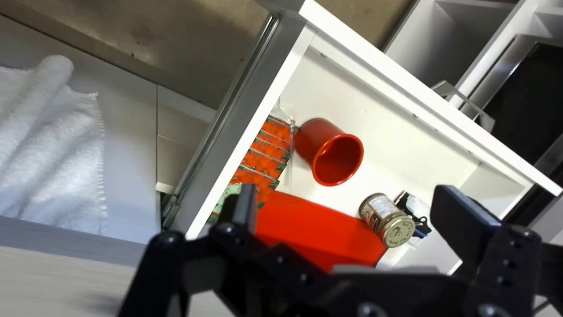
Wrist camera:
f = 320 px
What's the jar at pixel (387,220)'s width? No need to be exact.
Best guess: 0.07m.
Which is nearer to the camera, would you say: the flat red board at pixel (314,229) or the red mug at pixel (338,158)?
The nearer one is the red mug.
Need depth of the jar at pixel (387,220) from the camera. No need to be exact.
Its depth is about 0.63m.
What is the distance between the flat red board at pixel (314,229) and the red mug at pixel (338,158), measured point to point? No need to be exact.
Roughly 0.17m.
